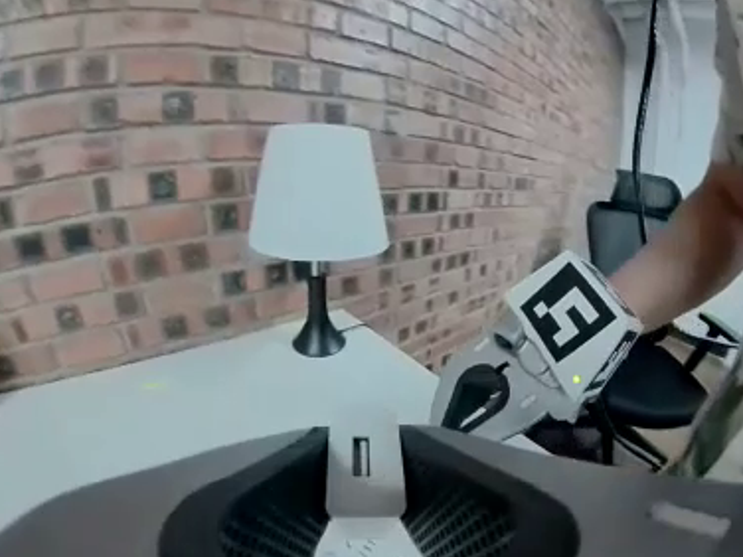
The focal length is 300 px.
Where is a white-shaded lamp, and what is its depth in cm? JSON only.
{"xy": [321, 192], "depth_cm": 36.5}
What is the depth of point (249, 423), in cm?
35.4
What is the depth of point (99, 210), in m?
0.35
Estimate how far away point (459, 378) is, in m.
0.25
